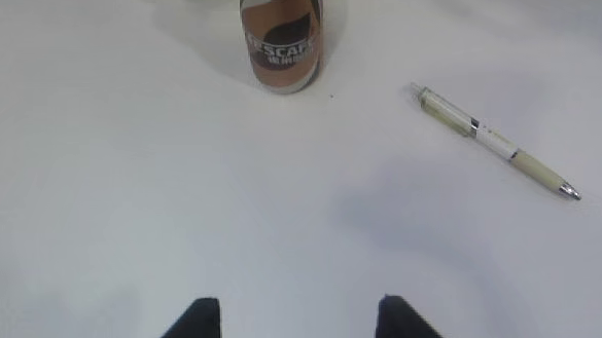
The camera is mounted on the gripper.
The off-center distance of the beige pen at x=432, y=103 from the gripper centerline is 0.106 m right.
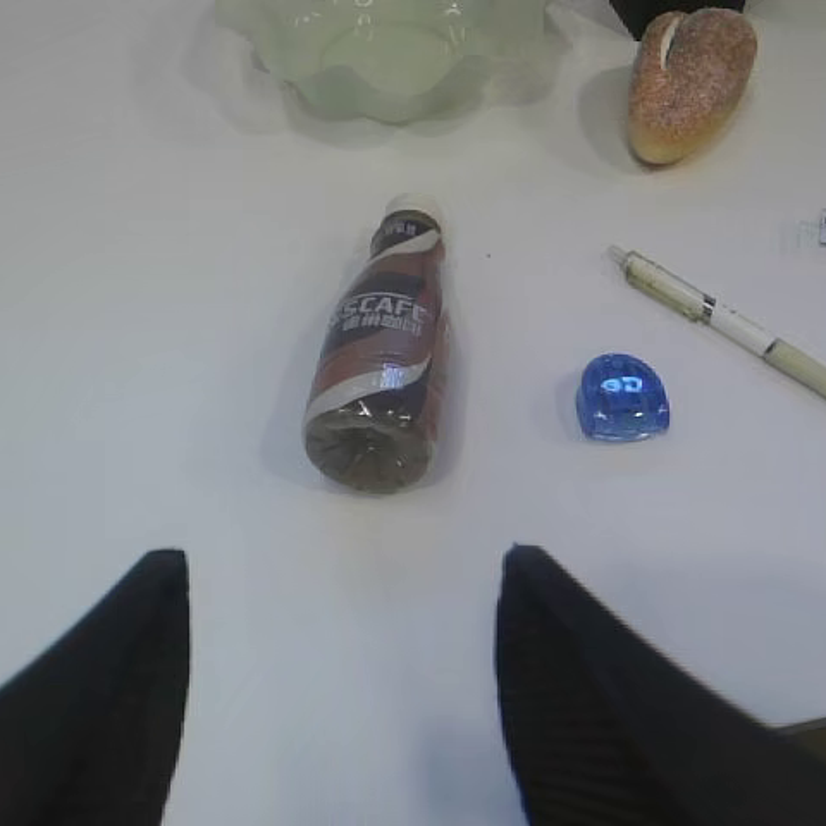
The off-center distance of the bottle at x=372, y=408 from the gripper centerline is 0.014 m right.
